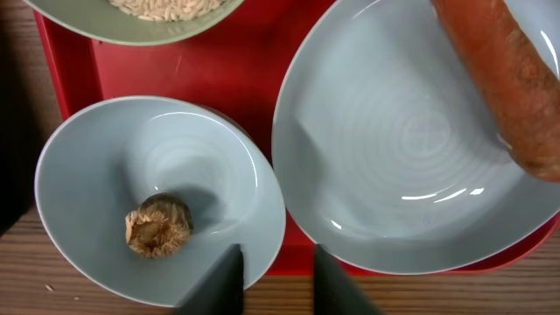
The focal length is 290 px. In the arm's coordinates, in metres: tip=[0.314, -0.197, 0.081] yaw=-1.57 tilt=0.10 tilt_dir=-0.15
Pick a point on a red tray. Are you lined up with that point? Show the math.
Red tray: pixel (254, 71)
Spot straight below the gripper: (277, 173)
Gap right in the picture ≈ -0.013 m
Gap up in the picture ≈ 0.056 m
Picture right, in the arm's axes = (cos(yaw), sin(yaw)) = (cos(-1.57), sin(-1.57)) = (0.001, -1.000)
Picture up, in the arm's axes = (-sin(yaw), cos(yaw)) = (1.000, 0.001)
Move = gap right · picture right + gap up · picture up = -0.013 · (0.001, -1.000) + 0.056 · (1.000, 0.001) = (0.056, 0.013) m
Target = tip + move = (0.314, -0.197) + (0.056, 0.013) = (0.370, -0.184) m
Distance to move = √(0.056² + 0.013²) = 0.057 m
Lined up (within 0.02 m)? 0.057 ≥ 0.02, so no
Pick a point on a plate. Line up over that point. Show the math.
Plate: pixel (411, 150)
Spot straight below the gripper: (277, 173)
Gap right in the picture ≈ 0.082 m
Gap up in the picture ≈ 0.011 m
Picture right, in the arm's axes = (cos(yaw), sin(yaw)) = (cos(-1.57), sin(-1.57)) = (0.001, -1.000)
Picture up, in the arm's axes = (-sin(yaw), cos(yaw)) = (1.000, 0.001)
Move = gap right · picture right + gap up · picture up = 0.082 · (0.001, -1.000) + 0.011 · (1.000, 0.001) = (0.011, -0.082) m
Target = tip + move = (0.314, -0.197) + (0.011, -0.082) = (0.325, -0.279) m
Distance to move = √(0.011² + (-0.082)²) = 0.083 m
Already lined up (within 0.02 m)? 0.083 ≥ 0.02, so no
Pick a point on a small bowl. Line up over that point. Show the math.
Small bowl: pixel (87, 192)
Spot straight below the gripper: (277, 173)
Gap right in the picture ≈ -0.099 m
Gap up in the picture ≈ -0.004 m
Picture right, in the arm's axes = (cos(yaw), sin(yaw)) = (cos(-1.57), sin(-1.57)) = (0.001, -1.000)
Picture up, in the arm's axes = (-sin(yaw), cos(yaw)) = (1.000, 0.001)
Move = gap right · picture right + gap up · picture up = -0.099 · (0.001, -1.000) + (-0.004) · (1.000, 0.001) = (-0.004, 0.099) m
Target = tip + move = (0.314, -0.197) + (-0.004, 0.099) = (0.310, -0.098) m
Distance to move = √((-0.004)² + 0.099²) = 0.099 m
Already lined up (within 0.02 m)? 0.099 ≥ 0.02, so no
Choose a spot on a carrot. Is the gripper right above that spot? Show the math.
Carrot: pixel (502, 79)
Spot straight below the gripper: (277, 173)
Gap right in the picture ≈ 0.101 m
Gap up in the picture ≈ 0.056 m
Picture right, in the arm's axes = (cos(yaw), sin(yaw)) = (cos(-1.57), sin(-1.57)) = (0.001, -1.000)
Picture up, in the arm's axes = (-sin(yaw), cos(yaw)) = (1.000, 0.001)
Move = gap right · picture right + gap up · picture up = 0.101 · (0.001, -1.000) + 0.056 · (1.000, 0.001) = (0.056, -0.101) m
Target = tip + move = (0.314, -0.197) + (0.056, -0.101) = (0.370, -0.298) m
Distance to move = √(0.056² + (-0.101)²) = 0.115 m
Lined up (within 0.02 m)? 0.115 ≥ 0.02, so no
